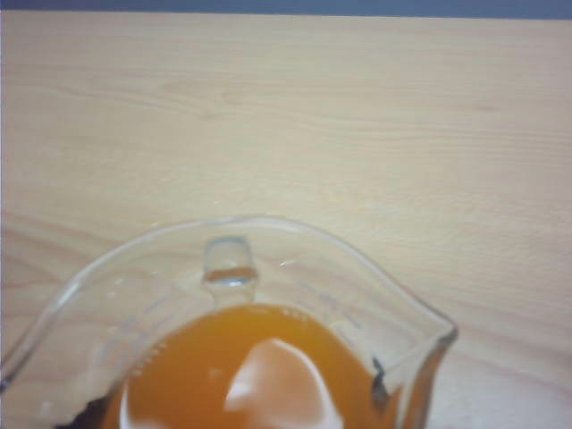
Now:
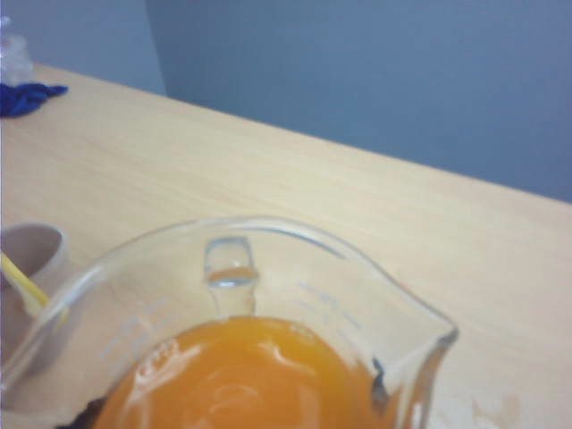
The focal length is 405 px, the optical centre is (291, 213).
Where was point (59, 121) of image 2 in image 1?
out of view
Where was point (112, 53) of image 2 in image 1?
out of view
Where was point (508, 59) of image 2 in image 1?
out of view
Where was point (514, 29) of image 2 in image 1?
out of view
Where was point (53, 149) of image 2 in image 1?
out of view
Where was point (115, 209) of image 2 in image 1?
out of view
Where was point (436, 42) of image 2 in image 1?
out of view
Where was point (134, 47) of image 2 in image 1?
out of view
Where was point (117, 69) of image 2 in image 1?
out of view
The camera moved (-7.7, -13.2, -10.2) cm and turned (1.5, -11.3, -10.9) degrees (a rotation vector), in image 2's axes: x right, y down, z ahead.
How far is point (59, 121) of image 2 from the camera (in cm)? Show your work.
Match in image 1: out of view, so can't triangulate
Depth by eye: about 66.7 cm
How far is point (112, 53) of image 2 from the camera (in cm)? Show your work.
Match in image 1: out of view, so can't triangulate
Depth by eye: about 200.3 cm
